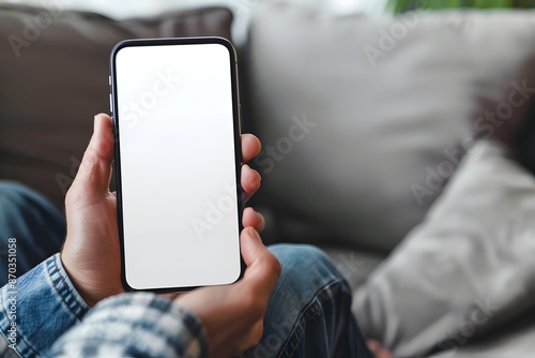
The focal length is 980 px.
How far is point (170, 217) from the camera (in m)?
0.581
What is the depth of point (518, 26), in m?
0.843
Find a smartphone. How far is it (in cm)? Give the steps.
Location: (177, 162)
Edges: (172, 40), (181, 288)
Size in the image = sqrt((181 - 172)^2 + (288 - 40)^2) = 248 px
Real size ≈ 14.7 cm
Depth = focal length * real size / size in the image = 980 * 14.7 / 248 = 58.1 cm
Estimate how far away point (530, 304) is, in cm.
70.9
